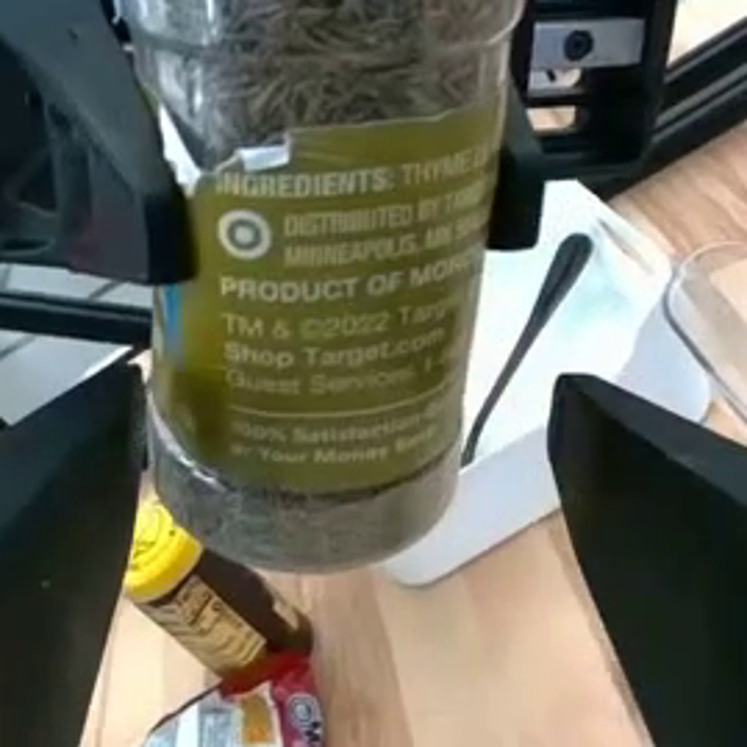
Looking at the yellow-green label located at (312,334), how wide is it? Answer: I'd say 3.2 centimeters.
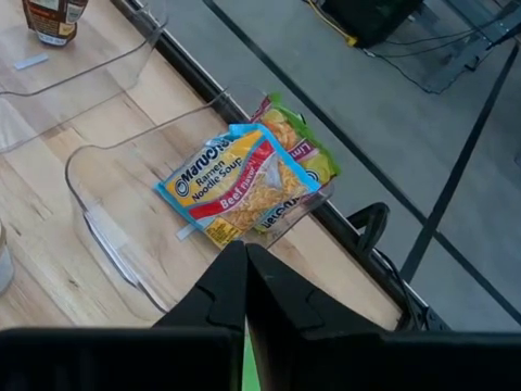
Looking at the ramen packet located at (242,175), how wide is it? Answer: I'd say 13.1 centimeters.
